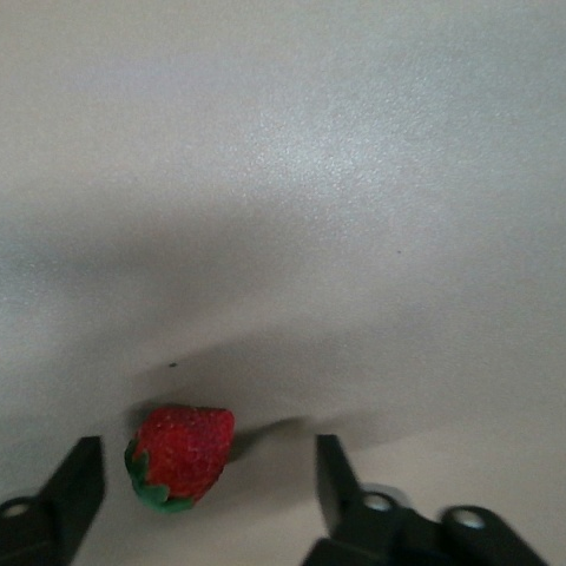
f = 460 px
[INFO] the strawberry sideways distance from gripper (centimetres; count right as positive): -0.9
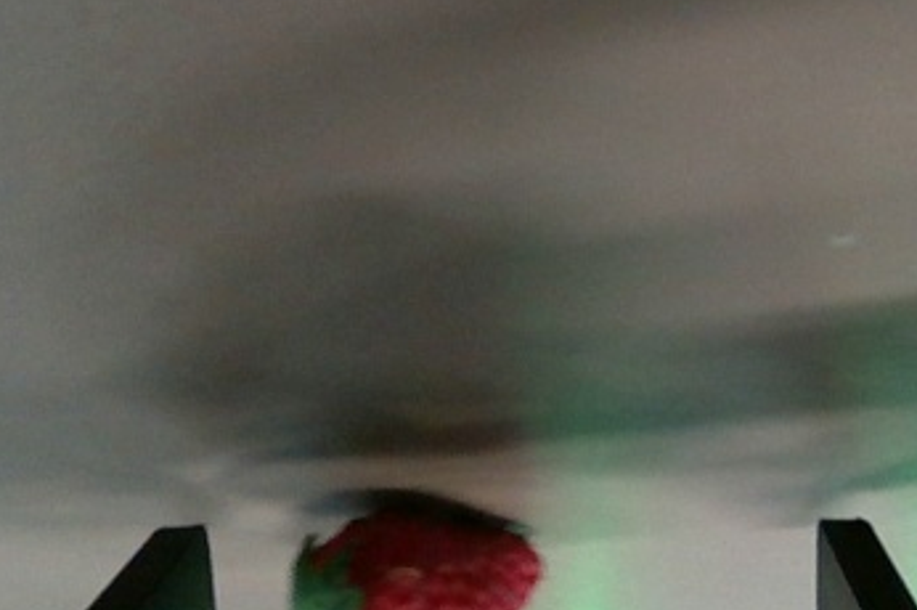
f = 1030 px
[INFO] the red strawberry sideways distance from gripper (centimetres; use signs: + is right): -1.3
